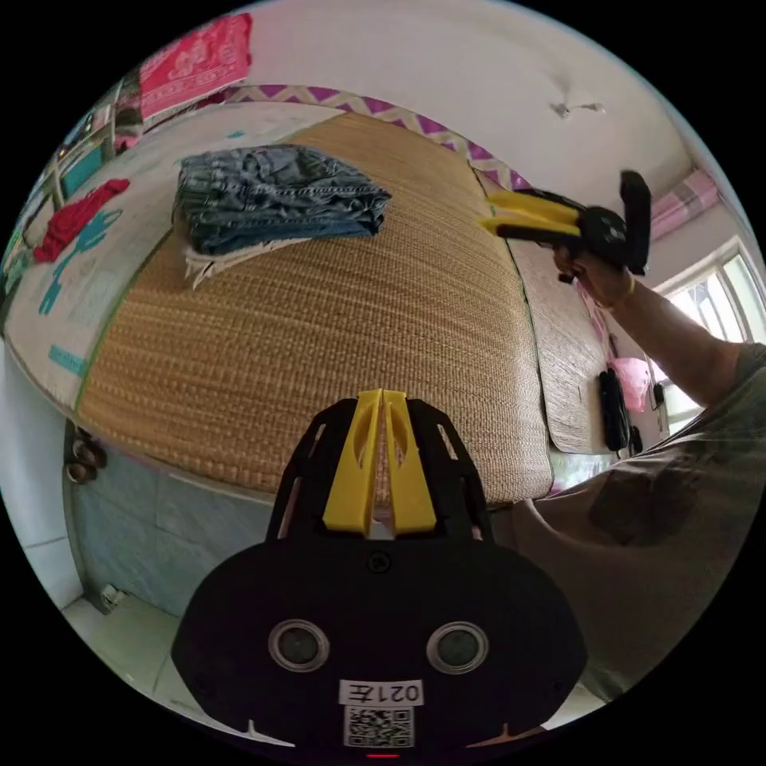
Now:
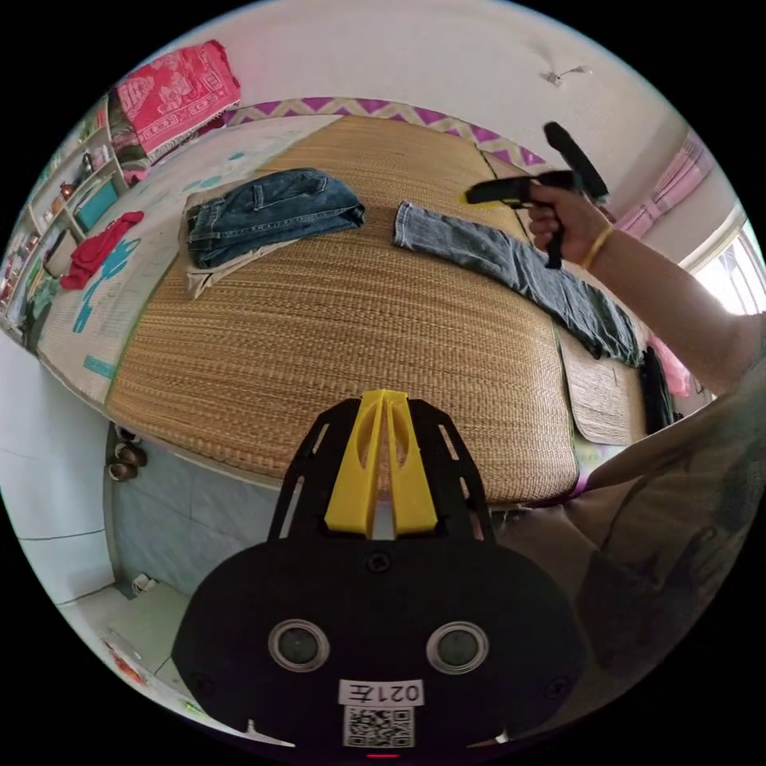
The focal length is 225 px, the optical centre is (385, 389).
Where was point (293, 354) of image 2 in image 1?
[314, 366]
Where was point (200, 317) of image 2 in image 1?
[199, 312]
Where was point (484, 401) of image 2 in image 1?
[484, 418]
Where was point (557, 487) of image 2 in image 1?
[535, 491]
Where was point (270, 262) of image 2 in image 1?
[281, 258]
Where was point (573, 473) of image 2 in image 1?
[549, 478]
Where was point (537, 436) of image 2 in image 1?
[518, 446]
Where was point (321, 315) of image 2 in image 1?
[342, 326]
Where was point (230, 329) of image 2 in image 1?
[237, 331]
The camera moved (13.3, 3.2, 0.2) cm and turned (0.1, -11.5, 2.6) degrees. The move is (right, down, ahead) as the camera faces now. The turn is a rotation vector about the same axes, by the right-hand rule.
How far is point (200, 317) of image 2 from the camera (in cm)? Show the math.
Same point in image 1: (199, 312)
Lens distortion: too large to triangulate
Depth by eye: about 40.7 cm
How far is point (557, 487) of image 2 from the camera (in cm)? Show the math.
Same point in image 1: (535, 491)
Lens distortion: too large to triangulate
Depth by eye: about 43.6 cm
